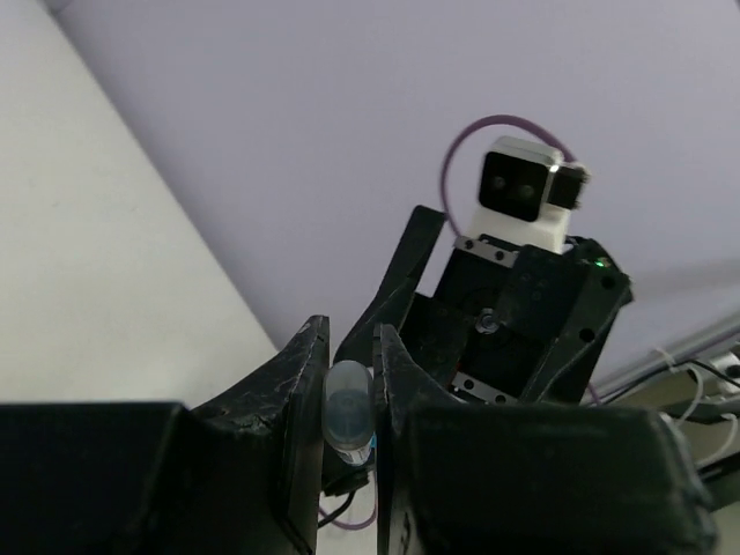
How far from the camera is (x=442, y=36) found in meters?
0.688

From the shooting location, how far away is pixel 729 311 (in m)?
0.727

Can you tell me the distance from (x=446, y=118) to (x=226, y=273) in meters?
0.450

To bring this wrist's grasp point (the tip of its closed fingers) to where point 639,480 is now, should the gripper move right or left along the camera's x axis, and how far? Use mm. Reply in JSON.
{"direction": "right", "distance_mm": 25}

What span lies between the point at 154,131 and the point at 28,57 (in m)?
0.195

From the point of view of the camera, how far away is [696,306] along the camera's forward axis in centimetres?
73.1

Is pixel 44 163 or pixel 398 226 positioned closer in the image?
pixel 44 163

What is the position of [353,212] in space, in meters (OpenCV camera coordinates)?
(-0.028, -0.115, 0.755)

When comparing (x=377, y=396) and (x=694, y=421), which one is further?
(x=694, y=421)

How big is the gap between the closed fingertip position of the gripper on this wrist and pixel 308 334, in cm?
2.9

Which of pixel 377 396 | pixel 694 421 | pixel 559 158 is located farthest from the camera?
pixel 694 421

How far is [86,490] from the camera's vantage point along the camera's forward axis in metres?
0.030

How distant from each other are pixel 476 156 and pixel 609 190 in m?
0.215

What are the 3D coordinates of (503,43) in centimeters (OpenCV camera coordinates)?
(20.2, -36.1, 68.1)

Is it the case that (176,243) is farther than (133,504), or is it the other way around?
(176,243)

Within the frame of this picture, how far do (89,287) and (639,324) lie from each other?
0.790 m

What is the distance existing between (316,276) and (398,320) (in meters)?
0.543

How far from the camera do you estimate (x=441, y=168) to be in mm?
726

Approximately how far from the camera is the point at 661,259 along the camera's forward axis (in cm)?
72.1

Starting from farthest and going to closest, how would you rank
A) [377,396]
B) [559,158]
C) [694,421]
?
1. [694,421]
2. [559,158]
3. [377,396]

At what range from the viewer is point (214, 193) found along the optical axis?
2.514ft

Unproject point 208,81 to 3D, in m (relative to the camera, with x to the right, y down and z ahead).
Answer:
(-0.262, -0.325, 0.731)

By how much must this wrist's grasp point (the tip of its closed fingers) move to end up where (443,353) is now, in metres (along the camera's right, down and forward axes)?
(0.049, 0.025, 0.118)

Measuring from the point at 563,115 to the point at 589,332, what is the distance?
579 mm

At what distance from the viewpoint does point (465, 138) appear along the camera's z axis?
71.0cm

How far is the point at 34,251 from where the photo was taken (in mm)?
421

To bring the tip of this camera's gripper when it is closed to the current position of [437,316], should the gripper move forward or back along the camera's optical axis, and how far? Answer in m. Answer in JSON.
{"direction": "forward", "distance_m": 0.126}
